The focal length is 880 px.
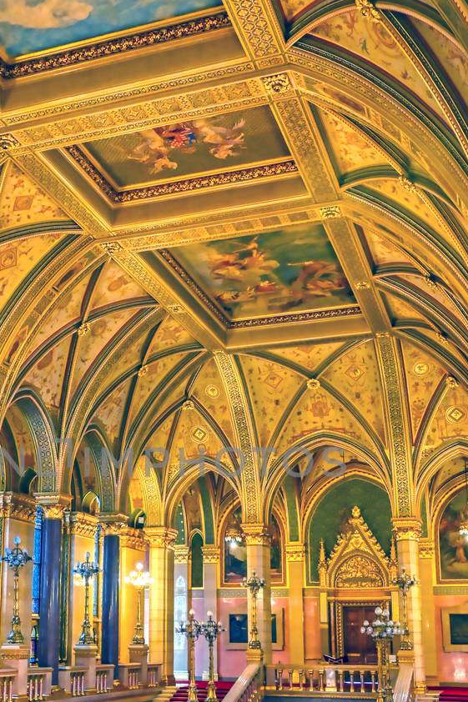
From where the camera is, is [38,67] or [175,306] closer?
[38,67]

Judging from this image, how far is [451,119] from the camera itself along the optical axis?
33.5 feet

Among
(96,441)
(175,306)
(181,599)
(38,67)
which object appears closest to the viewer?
(38,67)

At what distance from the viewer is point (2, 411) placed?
1734cm

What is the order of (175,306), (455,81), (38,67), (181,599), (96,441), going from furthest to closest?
(181,599) > (96,441) > (175,306) > (38,67) > (455,81)

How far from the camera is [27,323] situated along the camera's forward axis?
17.2 metres

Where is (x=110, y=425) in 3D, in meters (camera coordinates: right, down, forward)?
(-3.27, 1.97, 23.07)

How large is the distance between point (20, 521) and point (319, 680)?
336 inches

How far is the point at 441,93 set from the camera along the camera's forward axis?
1021 cm

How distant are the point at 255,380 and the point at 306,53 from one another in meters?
12.8

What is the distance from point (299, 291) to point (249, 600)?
8.88 meters

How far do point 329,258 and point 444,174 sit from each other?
23.2 feet

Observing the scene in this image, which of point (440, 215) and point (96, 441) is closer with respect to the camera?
point (440, 215)

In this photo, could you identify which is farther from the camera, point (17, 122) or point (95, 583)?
point (95, 583)

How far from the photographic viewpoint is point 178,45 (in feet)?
39.8

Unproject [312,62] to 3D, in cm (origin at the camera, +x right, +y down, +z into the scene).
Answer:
(95, -358, 1172)

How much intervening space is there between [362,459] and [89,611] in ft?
29.7

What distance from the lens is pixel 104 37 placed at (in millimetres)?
12069

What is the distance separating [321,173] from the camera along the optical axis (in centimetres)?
1458

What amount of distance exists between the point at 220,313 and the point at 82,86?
29.9 ft

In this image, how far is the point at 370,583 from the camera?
28048 millimetres

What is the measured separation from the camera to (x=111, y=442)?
2328 centimetres

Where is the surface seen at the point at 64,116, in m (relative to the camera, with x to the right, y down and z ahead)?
(-2.42, -3.30, 12.82)
